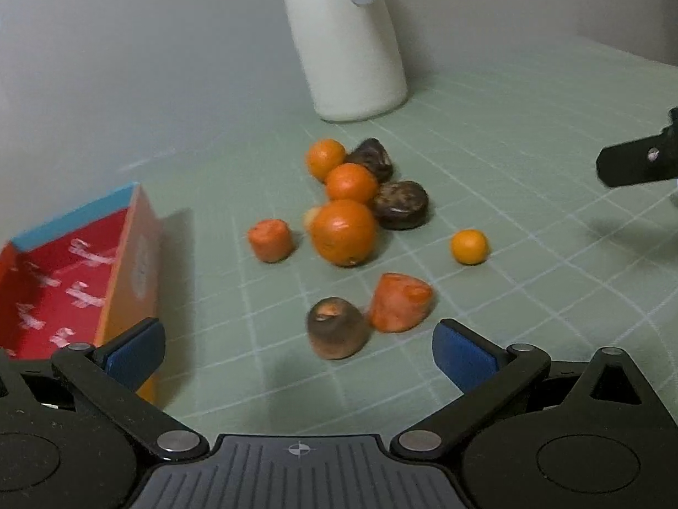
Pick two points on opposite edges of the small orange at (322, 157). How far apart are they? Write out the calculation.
Actual size ≈ 3.7 cm
Endpoints: (309, 171), (338, 142)
Size in the image = √((338 − 309)² + (171 − 142)²) = 41 px
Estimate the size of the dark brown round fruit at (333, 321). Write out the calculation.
Actual size ≈ 3.2 cm
Endpoints: (322, 299), (350, 355)
Size in the image = √((350 − 322)² + (355 − 299)²) = 63 px
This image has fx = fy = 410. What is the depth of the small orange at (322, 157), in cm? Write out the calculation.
Depth = focal length × actual size ÷ size in the image = 410 × 3.7 ÷ 41 = 37.0 cm
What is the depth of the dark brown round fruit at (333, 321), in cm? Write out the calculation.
Depth = focal length × actual size ÷ size in the image = 410 × 3.2 ÷ 63 = 20.8 cm
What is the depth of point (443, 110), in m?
0.461
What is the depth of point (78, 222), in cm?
37.0
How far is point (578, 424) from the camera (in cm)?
5.6
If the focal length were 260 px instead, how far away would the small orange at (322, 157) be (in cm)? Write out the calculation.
Depth = focal length × actual size ÷ size in the image = 260 × 3.7 ÷ 41 = 23.5 cm
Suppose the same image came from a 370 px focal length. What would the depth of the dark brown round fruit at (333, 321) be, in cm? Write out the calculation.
Depth = focal length × actual size ÷ size in the image = 370 × 3.2 ÷ 63 = 18.8 cm
